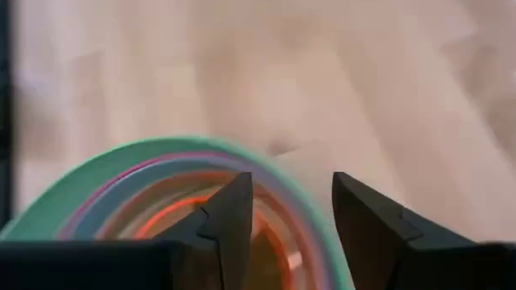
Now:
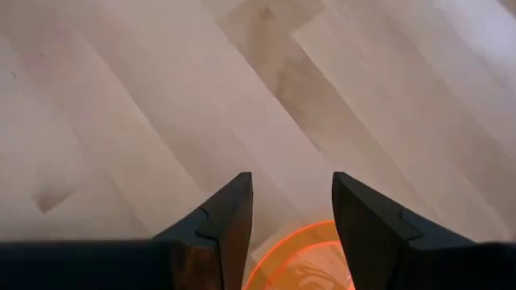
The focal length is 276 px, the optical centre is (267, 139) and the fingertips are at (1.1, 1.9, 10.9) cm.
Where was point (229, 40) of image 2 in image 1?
[452, 65]
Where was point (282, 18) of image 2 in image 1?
[505, 56]
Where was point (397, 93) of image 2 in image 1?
out of view
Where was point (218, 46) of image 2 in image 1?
[437, 68]
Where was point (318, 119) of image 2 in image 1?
out of view
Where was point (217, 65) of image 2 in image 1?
[432, 84]
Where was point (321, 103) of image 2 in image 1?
out of view
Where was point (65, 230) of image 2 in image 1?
[283, 173]
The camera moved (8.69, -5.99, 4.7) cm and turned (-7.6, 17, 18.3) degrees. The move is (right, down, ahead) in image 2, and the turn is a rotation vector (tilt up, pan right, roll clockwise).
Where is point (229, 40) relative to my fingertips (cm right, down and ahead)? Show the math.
In image 1: (452, 65)
Lens distortion: small
Without the rotation = (452, 65) rotated by (7.6, -17, -18.3) degrees = (324, -3)
Disparity in x = 324 - 229 = 95 px
Pixels from centre = 324 - 267 = 57 px
Depth = (focal length * move right - pixels from centre * move ahead) / disparity = (276 * 8.69 - 57 * 4.7) / 95 = (2398.44 - 267.9) / 95 = 2130.54 / 95 = 22.4 cm
Right of the camera = (x - centre x) * depth / focal length = (229 - 267) * 22.4 / 276 = -3.1 cm
Down from the camera = (y - centre y) * depth / focal length = (40 - 139) * 22.4 / 276 = -8.0 cm
Offset = (right, down, depth) - fingertips = (-3.1, -8.0, 22.4) - (1.1, 1.9, 10.9) = (-4.2, -9.9, 11.5) cm
Would the fingertips close on that exact spot? no
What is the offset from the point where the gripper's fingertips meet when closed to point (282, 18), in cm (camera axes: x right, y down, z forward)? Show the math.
In image 1: (505, 56)
Lens distortion: small
Without the rotation = (505, 56) rotated by (7.6, -17, -18.3) degrees = (362, -20)
Disparity in x = 362 - 282 = 80 px
Pixels from centre = 362 - 267 = 95 px
Depth = (focal length * move right - pixels from centre * move ahead) / disparity = (276 * 8.69 - 95 * 4.7) / 80 = (2398.44 - 446.5) / 80 = 1951.94 / 80 = 24.4 cm
Right of the camera = (x - centre x) * depth / focal length = (282 - 267) * 24.4 / 276 = 1.3 cm
Down from the camera = (y - centre y) * depth / focal length = (18 - 139) * 24.4 / 276 = -10.7 cm
Offset = (right, down, depth) - fingertips = (1.3, -10.7, 24.4) - (1.1, 1.9, 10.9) = (0.2, -12.6, 13.5) cm
Would the fingertips close on that exact spot? no
